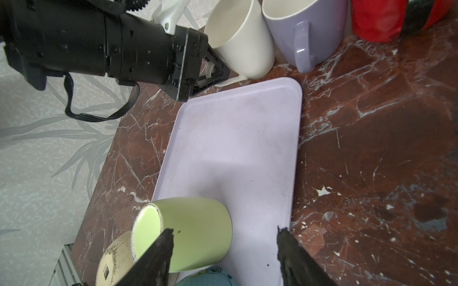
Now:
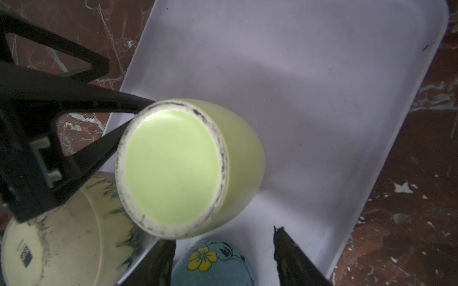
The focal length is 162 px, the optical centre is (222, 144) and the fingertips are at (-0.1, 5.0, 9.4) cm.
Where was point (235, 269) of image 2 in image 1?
[219, 279]
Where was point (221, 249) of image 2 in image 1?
[211, 269]
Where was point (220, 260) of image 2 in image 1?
[207, 273]
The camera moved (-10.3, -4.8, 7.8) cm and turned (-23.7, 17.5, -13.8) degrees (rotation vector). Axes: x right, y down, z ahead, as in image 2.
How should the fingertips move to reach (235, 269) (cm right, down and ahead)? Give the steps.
Match in image 1: (219, 279)
Lens distortion: small
With the camera's turn undone = (219, 279) rotated by (23.7, -17.5, 13.8) degrees = (152, 187)
Disparity in x = 152 - 235 = -83 px
Pixels from centre = 152 - 222 = -70 px
Depth = (focal length * move right - pixels from centre * move ahead) / disparity = (162 * (-10.3) - (-70) * 7.8) / (-83) = (-1668.6 - (-546)) / (-83) = -1122.6 / (-83) = 13.5 cm
Right of the camera ≈ 1.1 cm
Down from the camera ≈ 9.8 cm
Offset = (right, down, depth) - fingertips = (1.1, 9.8, 13.5) - (-0.1, 5.0, 9.4) = (1.2, 4.8, 4.1) cm
Is that point where the fingertips would close? no
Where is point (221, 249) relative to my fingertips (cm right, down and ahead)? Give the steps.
Match in image 1: (211, 269)
Lens distortion: small
With the camera's turn undone = (211, 269) rotated by (23.7, -17.5, 13.8) degrees = (146, 180)
Disparity in x = 146 - 221 = -75 px
Pixels from centre = 146 - 222 = -76 px
Depth = (focal length * move right - pixels from centre * move ahead) / disparity = (162 * (-10.3) - (-76) * 7.8) / (-75) = (-1668.6 - (-592.8)) / (-75) = -1075.8 / (-75) = 14.3 cm
Right of the camera ≈ -0.2 cm
Down from the camera ≈ 8.7 cm
Offset = (right, down, depth) - fingertips = (-0.2, 8.7, 14.3) - (-0.1, 5.0, 9.4) = (-0.1, 3.7, 4.9) cm
Is that point where the fingertips would close? no
